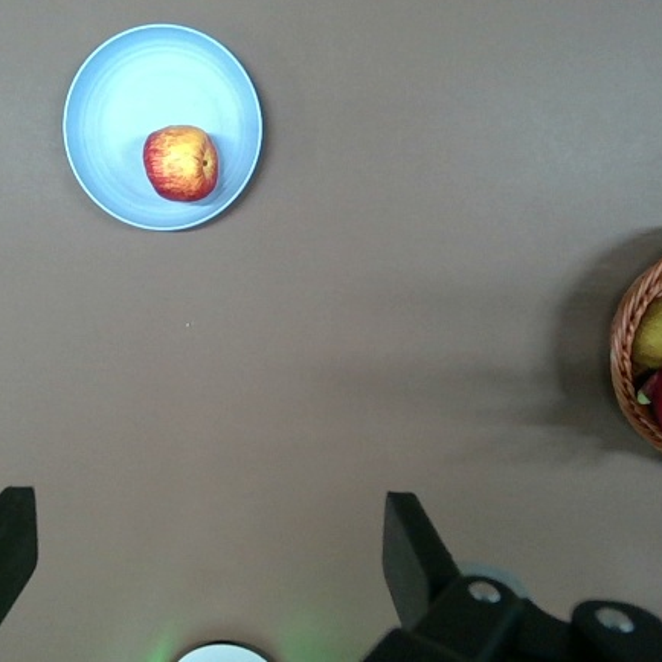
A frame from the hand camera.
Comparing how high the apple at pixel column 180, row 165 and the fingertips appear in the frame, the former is higher.
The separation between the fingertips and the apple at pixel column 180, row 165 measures 42.8 cm.
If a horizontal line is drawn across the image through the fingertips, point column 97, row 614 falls below it.
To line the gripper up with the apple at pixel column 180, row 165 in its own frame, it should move 5.3 cm left and 15.4 cm up.
